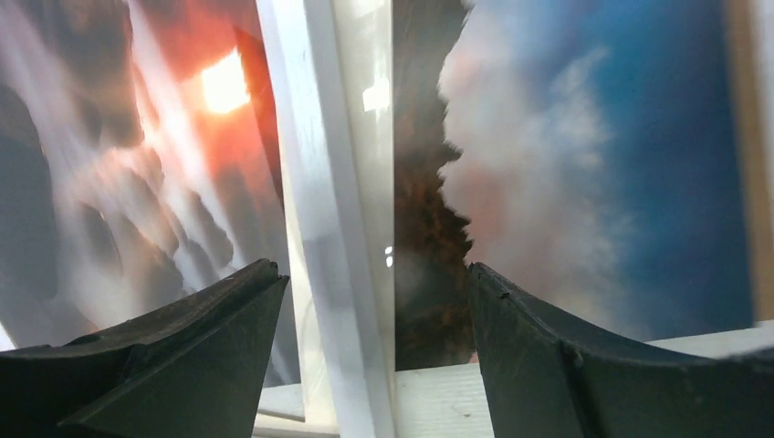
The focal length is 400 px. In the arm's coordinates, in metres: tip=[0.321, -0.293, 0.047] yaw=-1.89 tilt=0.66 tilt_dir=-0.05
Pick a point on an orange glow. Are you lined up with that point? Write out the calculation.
Orange glow: at (224, 84)
Where the gripper would land if lowered vertically: (385, 247)
Offset right in the picture ≈ -0.072 m
Offset up in the picture ≈ 0.070 m
Picture right, in the arm's axes = (cos(yaw), sin(yaw)) = (cos(-1.89), sin(-1.89)) = (-0.314, -0.949)
Picture up, in the arm's axes = (-sin(yaw), cos(yaw)) = (0.949, -0.314)
Move = offset right × picture right + offset up × picture up = -0.072 × (-0.314, -0.949) + 0.070 × (0.949, -0.314) = (0.089, 0.046) m
Target = tip + move = (0.321, -0.293) + (0.089, 0.046) = (0.410, -0.247) m
Distance to move = √(0.089² + 0.046²) = 0.100 m
Lined up (within 0.02 m)? 0.100 ≥ 0.02, so no
